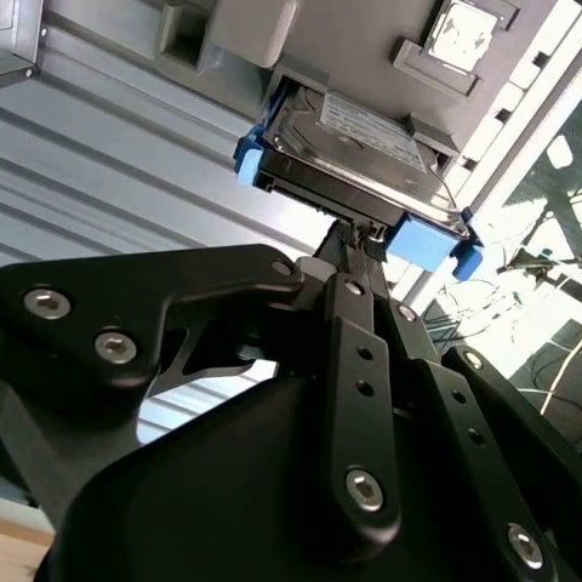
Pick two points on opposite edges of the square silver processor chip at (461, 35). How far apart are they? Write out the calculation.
True size ≈ 3.6 cm
Opposite edges: (435, 24), (488, 48)
Size in the image = √((488 - 435)² + (48 - 24)²) = 58 px
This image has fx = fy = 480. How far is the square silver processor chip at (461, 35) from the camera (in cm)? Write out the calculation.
Distance from the camera = focal length · true size / size in the image = 480 · 3.6 / 58 = 29.8 cm
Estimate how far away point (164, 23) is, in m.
0.270
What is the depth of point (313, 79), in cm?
28.9
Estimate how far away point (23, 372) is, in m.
0.069
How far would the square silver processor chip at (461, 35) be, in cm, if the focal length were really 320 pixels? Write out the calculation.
Distance from the camera = focal length · true size / size in the image = 320 · 3.6 / 58 = 19.9 cm
